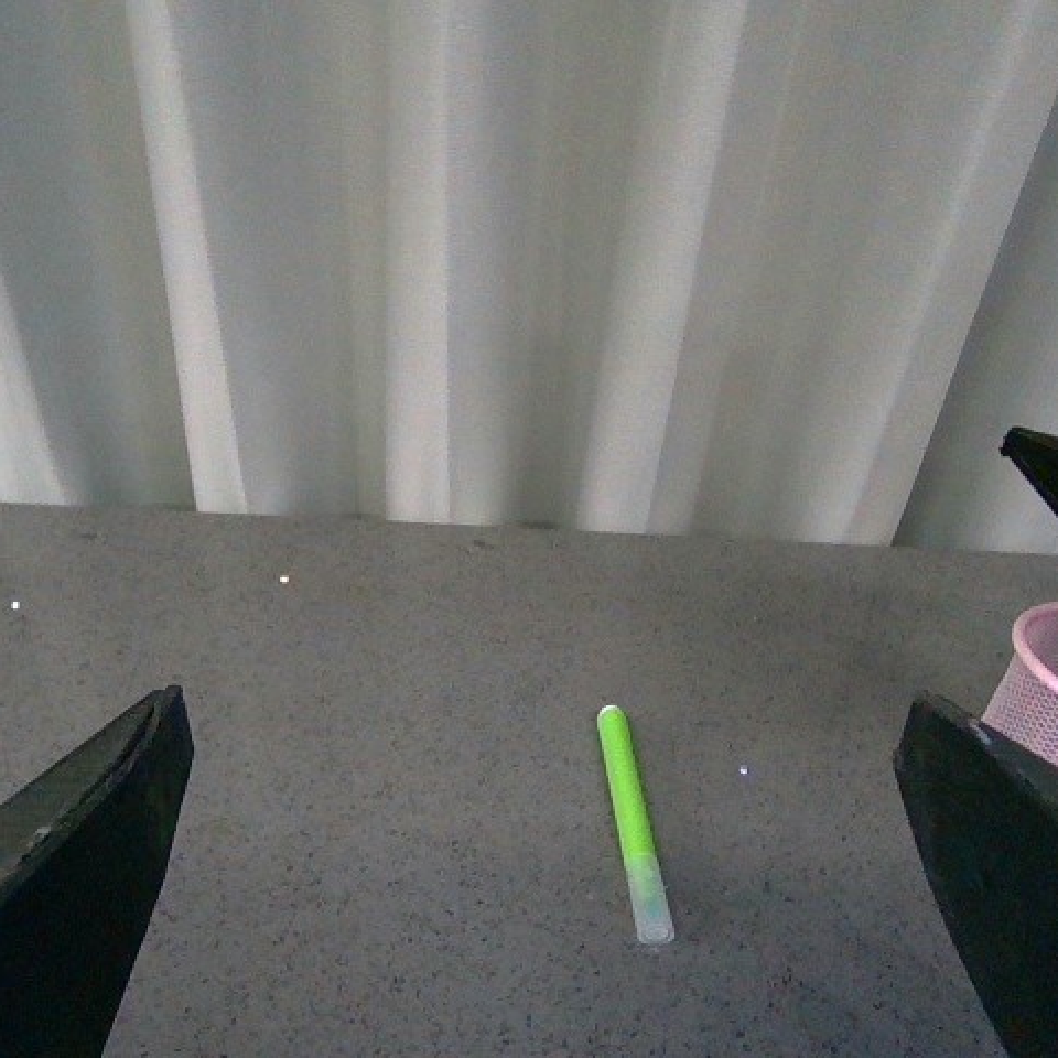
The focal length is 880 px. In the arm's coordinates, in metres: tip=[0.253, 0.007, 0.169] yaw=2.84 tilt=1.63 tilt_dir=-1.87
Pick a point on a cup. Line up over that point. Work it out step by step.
Cup: at (1054, 702)
Going straight down, the gripper lands: below the image
Error right in the image ≈ 0.252 m
Error up in the image ≈ 0.221 m
Image right, in the arm's axes = (cos(yaw), sin(yaw)) = (cos(2.84), sin(2.84)) = (-0.955, 0.297)
Image up, in the arm's axes = (-sin(yaw), cos(yaw)) = (-0.297, -0.955)
Move = error right × image right + error up × image up = 0.252 × (-0.955, 0.297) + 0.221 × (-0.297, -0.955) = (-0.306, -0.136) m
Target = tip + move = (0.253, 0.007) + (-0.306, -0.136) = (-0.053, -0.129) m
Distance to move = √((-0.306)² + (-0.136)²) = 0.335 m
Already lined up (within 0.02 m)? 0.335 ≥ 0.02, so no
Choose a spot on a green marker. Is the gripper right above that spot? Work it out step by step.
Green marker: at (633, 814)
Going straight down, the gripper lands: below the image
Error right in the image ≈ 0.081 m
Error up in the image ≈ 0.231 m
Image right, in the arm's axes = (cos(yaw), sin(yaw)) = (cos(2.84), sin(2.84)) = (-0.955, 0.297)
Image up, in the arm's axes = (-sin(yaw), cos(yaw)) = (-0.297, -0.955)
Move = error right × image right + error up × image up = 0.081 × (-0.955, 0.297) + 0.231 × (-0.297, -0.955) = (-0.146, -0.197) m
Target = tip + move = (0.253, 0.007) + (-0.146, -0.197) = (0.107, -0.190) m
Distance to move = √((-0.146)² + (-0.197)²) = 0.245 m
Lined up (within 0.02 m)? 0.245 ≥ 0.02, so no
